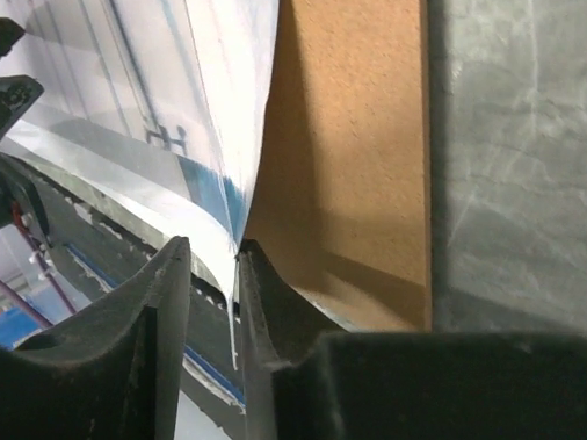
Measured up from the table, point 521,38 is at 0.0 cm.
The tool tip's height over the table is 2.5 cm.
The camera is 8.7 cm above the table.
